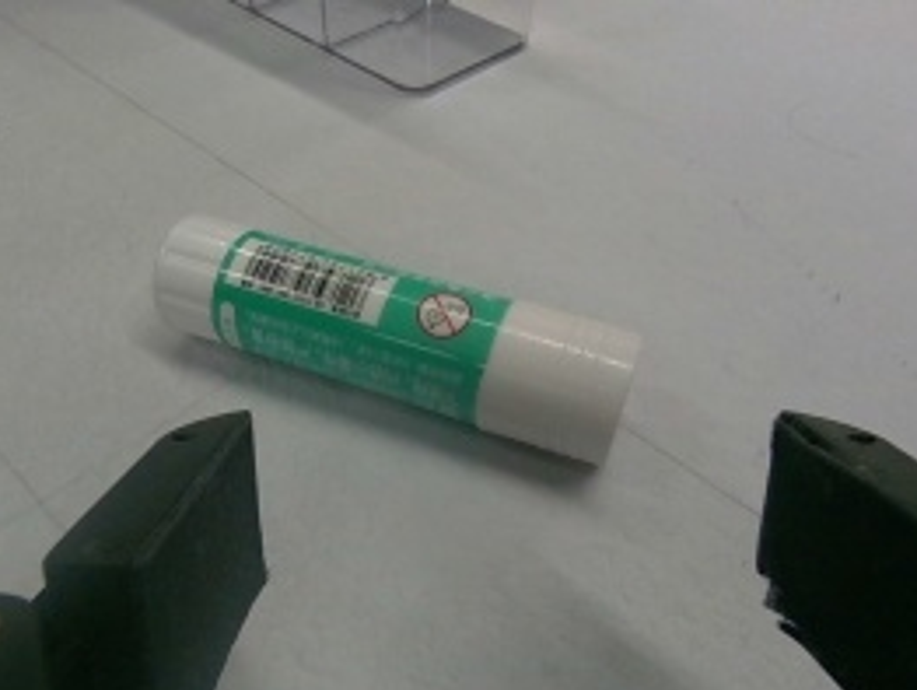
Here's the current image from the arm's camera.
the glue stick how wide about 2.3 cm
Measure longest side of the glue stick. about 9.6 cm
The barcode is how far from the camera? about 14.9 cm
